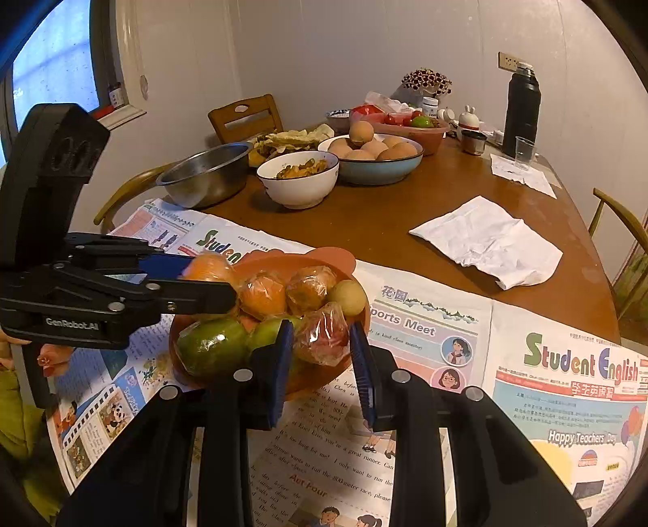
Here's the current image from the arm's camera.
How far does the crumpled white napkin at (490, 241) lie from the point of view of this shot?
About 243 mm from the camera.
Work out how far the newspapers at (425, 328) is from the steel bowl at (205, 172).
About 346 mm.
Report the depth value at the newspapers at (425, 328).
It's roughly 183 mm from the lens.
